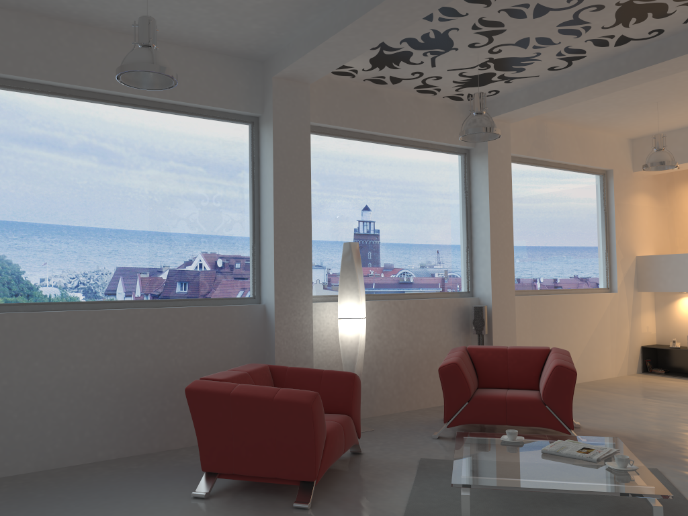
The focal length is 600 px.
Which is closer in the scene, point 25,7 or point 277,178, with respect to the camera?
point 25,7

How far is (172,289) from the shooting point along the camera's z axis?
206 inches

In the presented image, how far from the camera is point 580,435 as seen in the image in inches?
210

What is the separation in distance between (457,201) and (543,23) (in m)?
2.59

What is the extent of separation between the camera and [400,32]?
5.05 m

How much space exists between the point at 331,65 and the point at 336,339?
263 cm

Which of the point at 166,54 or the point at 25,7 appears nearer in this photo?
the point at 25,7

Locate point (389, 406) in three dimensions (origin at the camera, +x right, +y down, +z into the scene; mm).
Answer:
(480, 1569, 6310)

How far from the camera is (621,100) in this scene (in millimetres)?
7040

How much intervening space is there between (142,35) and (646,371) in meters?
8.32

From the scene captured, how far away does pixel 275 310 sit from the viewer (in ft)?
17.8

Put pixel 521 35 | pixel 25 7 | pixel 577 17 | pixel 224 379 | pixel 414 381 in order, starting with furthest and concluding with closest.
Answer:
pixel 414 381
pixel 521 35
pixel 577 17
pixel 25 7
pixel 224 379

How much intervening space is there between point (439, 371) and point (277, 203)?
6.90 ft

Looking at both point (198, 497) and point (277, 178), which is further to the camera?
point (277, 178)

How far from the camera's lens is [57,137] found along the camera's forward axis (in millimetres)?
4796

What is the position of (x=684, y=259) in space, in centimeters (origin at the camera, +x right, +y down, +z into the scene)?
(476, 2, 832)

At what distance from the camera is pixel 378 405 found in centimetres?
623

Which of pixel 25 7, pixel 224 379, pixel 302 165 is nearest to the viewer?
pixel 224 379

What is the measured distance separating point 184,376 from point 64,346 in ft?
3.27

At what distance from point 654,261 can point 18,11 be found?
8.37 metres

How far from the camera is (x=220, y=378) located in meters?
4.15

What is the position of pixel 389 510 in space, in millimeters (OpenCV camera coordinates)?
(275, 1531, 3607)

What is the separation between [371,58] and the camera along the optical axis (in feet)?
18.4
